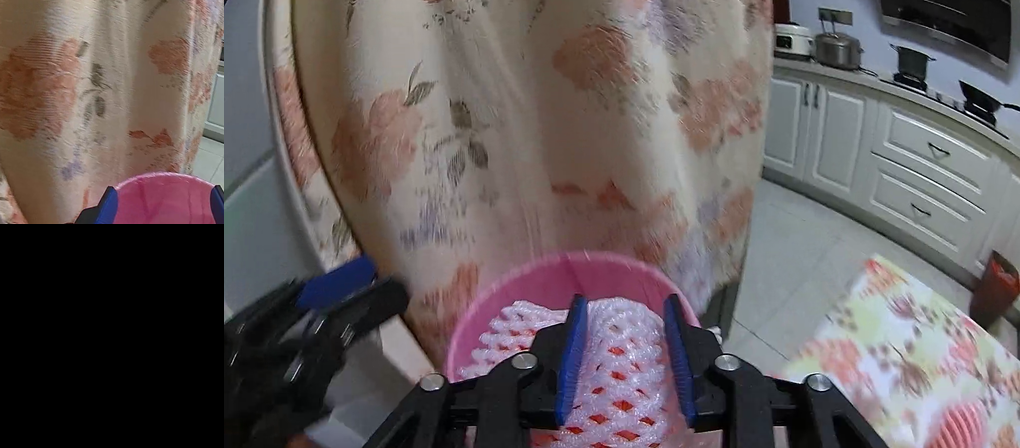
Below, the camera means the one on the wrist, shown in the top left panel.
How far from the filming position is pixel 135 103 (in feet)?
1.065

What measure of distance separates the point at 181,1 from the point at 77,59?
0.662ft

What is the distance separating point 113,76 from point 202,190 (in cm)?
25.3

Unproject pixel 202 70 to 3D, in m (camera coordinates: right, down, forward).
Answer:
(0.233, -0.116, 0.475)

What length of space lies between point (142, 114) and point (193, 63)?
0.194 meters

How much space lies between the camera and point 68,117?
0.190m

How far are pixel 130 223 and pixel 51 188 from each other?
0.794 ft

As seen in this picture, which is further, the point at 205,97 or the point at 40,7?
the point at 205,97

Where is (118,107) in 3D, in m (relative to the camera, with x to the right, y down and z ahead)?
(0.010, -0.007, 0.299)

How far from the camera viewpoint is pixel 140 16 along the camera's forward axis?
272mm

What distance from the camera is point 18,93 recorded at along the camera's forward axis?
156 mm

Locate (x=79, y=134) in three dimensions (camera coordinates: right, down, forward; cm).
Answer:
(-3.9, 2.5, 23.1)

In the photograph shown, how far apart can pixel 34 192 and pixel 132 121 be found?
8.13 inches

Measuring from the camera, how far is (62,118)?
18.1cm

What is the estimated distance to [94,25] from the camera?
22.2 centimetres

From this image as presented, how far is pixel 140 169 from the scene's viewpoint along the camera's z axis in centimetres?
38.1

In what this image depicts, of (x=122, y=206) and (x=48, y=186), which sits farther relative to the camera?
(x=122, y=206)

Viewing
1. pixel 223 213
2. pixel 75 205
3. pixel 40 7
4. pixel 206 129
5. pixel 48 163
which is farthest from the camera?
pixel 206 129

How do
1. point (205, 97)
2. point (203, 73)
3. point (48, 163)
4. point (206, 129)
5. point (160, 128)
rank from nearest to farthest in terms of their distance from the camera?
point (48, 163) → point (160, 128) → point (203, 73) → point (205, 97) → point (206, 129)

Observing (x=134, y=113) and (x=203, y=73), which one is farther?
(x=203, y=73)

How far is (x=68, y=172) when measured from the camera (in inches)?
7.72

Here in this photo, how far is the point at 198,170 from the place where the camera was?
1.346 metres
